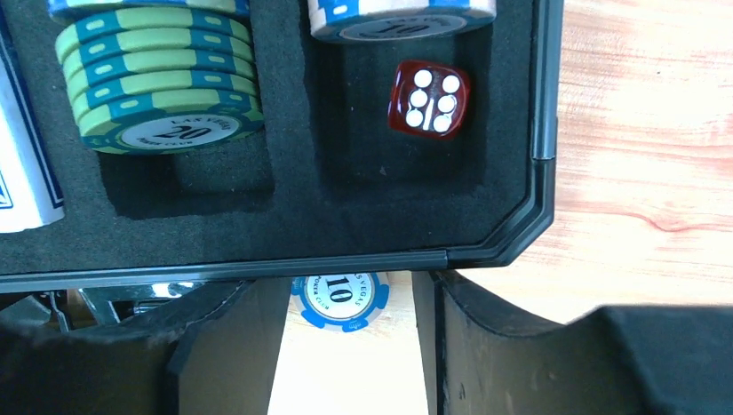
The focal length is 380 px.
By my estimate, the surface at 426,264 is 9.6 centimetres from the camera.
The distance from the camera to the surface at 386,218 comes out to 9.4 centimetres.
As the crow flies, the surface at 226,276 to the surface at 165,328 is 3.1 centimetres.
